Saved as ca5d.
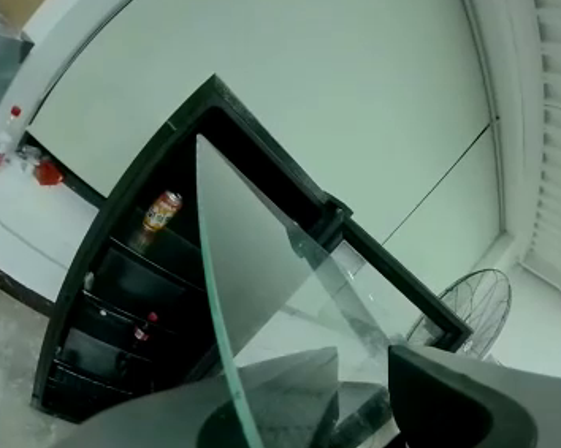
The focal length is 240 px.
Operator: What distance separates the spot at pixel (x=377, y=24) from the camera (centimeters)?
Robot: 77.6 centimetres.
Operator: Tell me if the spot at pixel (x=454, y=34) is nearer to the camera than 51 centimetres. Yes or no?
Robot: No.
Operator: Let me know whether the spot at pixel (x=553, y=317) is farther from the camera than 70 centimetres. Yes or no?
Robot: Yes.
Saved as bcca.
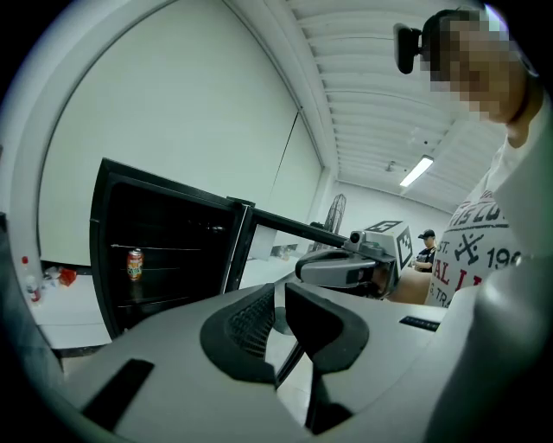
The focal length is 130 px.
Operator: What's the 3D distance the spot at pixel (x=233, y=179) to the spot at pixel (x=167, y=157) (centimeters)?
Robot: 47.6 centimetres.
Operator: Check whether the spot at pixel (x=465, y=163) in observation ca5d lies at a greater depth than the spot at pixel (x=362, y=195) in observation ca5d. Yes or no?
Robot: Yes.
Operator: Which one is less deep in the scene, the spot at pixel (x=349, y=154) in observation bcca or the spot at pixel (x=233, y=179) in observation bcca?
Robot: The spot at pixel (x=233, y=179) in observation bcca.
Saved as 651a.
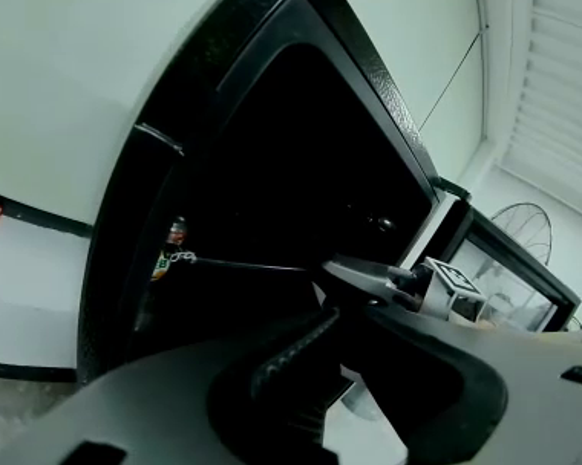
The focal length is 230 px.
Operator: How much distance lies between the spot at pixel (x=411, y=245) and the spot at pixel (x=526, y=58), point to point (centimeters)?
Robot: 212.5 centimetres.
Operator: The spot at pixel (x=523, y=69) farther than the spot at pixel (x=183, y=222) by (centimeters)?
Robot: 62.0 centimetres.
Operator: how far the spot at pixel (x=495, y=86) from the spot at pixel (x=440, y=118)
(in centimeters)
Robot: 92.2 centimetres.
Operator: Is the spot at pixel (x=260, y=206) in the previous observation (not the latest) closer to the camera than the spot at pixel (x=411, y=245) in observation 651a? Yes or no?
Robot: No.
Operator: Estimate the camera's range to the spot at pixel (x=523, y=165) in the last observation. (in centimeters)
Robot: 199.3 centimetres.
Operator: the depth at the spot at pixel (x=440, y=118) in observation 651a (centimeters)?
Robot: 115.6 centimetres.
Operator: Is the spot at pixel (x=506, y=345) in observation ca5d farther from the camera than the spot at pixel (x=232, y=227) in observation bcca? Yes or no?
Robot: Yes.
